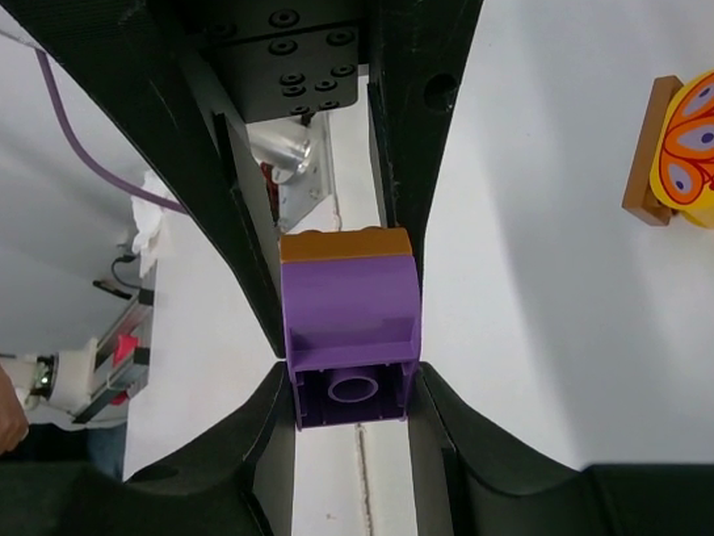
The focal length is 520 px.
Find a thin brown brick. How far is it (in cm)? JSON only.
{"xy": [650, 158], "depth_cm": 23.5}
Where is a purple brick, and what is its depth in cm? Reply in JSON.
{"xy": [348, 322], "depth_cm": 11.7}
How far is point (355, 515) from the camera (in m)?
0.39
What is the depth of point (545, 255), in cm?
30.5
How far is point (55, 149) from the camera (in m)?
1.09
